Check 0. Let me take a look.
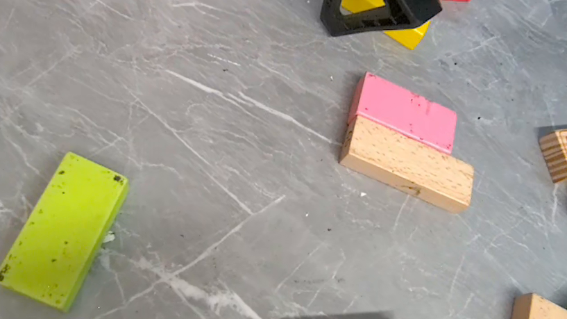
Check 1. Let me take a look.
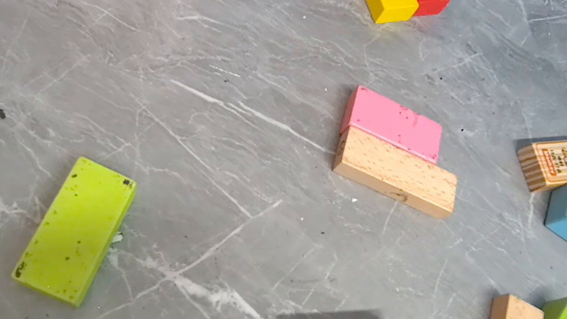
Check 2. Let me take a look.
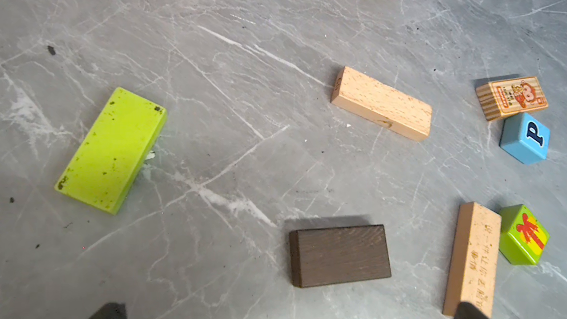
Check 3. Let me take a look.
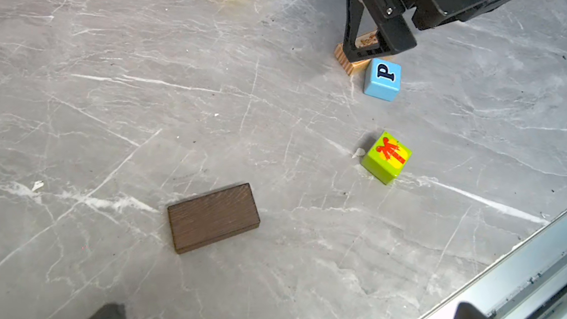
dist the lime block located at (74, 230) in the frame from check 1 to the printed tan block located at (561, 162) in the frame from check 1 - 309 mm
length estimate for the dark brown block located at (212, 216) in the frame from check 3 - 60 mm
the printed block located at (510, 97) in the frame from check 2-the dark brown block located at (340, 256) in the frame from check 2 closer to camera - The dark brown block
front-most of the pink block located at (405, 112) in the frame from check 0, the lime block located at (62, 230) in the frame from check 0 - The lime block
